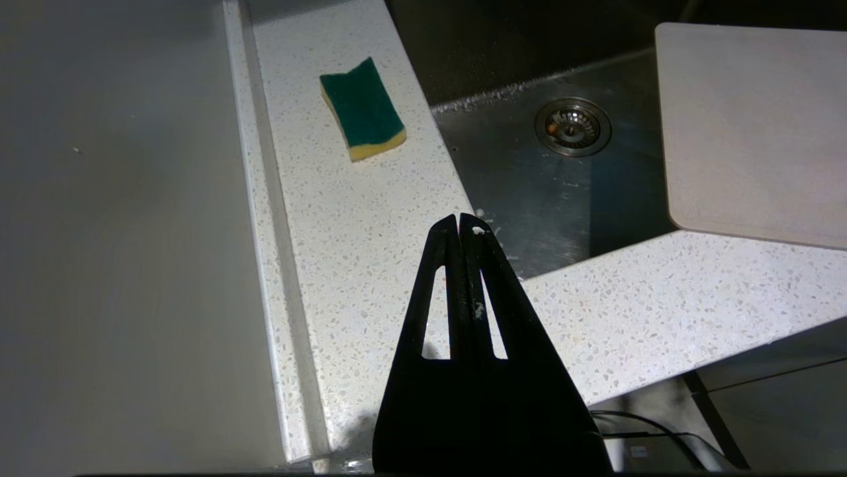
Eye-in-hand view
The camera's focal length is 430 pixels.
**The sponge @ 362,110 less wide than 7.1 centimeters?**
yes

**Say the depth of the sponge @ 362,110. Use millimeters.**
I'd estimate 390 millimeters.

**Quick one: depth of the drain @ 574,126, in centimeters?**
66.8 centimeters or so.

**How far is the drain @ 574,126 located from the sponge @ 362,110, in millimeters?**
Estimated: 407 millimeters.

